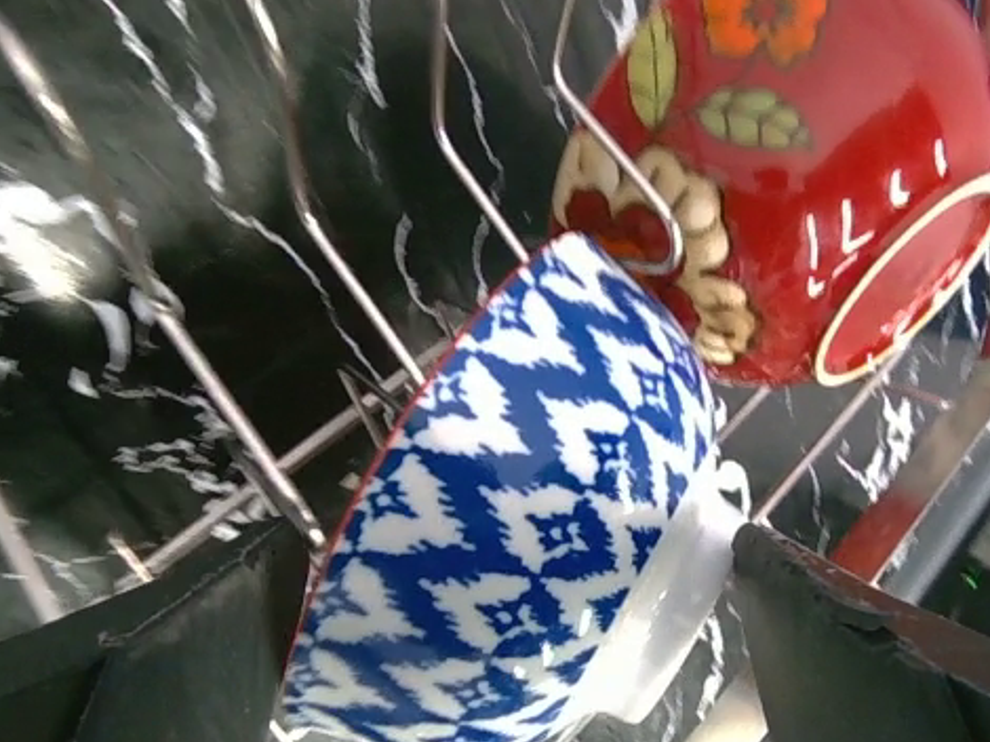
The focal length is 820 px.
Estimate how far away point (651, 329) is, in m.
0.145
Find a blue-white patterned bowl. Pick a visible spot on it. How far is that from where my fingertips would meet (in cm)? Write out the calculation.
Where the fingertips would meet: pixel (514, 536), depth ≈ 14.9 cm
Blue-white patterned bowl: pixel (515, 504), depth ≈ 12.3 cm
Forward = object depth - fingertip depth = 12.3 - 14.9 = -2.6 cm
Right of the fingertips ≈ 0.0 cm
Down from the fingertips ≈ -0.8 cm
Distance = √(forward² + right² + down²) = √((-2.6)² + 0.0² + (-0.8)²) = 2.7 cm
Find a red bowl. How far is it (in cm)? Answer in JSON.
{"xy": [805, 100], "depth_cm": 15.8}
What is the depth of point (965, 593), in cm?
54.4
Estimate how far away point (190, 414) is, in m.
0.198
